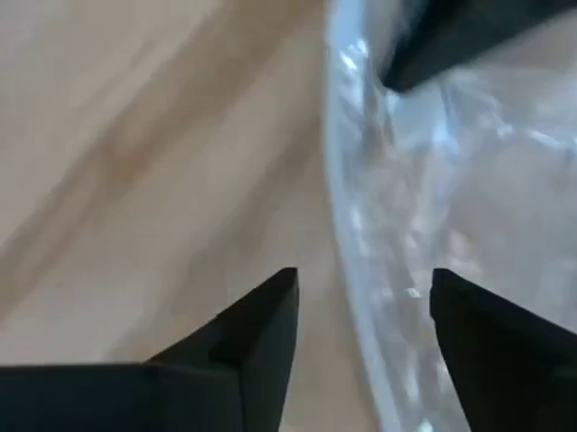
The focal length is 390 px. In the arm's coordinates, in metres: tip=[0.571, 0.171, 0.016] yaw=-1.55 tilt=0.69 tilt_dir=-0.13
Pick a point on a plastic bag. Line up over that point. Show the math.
Plastic bag: at (516, 216)
Spot straight below the gripper: (356, 291)
Gap right in the image ≈ 0.060 m
Gap up in the image ≈ 0.029 m
Image right, in the arm's axes = (cos(yaw), sin(yaw)) = (cos(-1.55), sin(-1.55)) = (0.021, -1.000)
Image up, in the arm's axes = (-sin(yaw), cos(yaw)) = (1.000, 0.021)
Move = gap right × image right + gap up × image up = 0.060 × (0.021, -1.000) + 0.029 × (1.000, 0.021) = (0.030, -0.059) m
New position = tip + move = (0.571, 0.171) + (0.030, -0.059) = (0.601, 0.112) m
Distance to move = √(0.030² + (-0.059)²) = 0.066 m
Lined up before the move (within 0.02 m)? 0.066 ≥ 0.02, so no
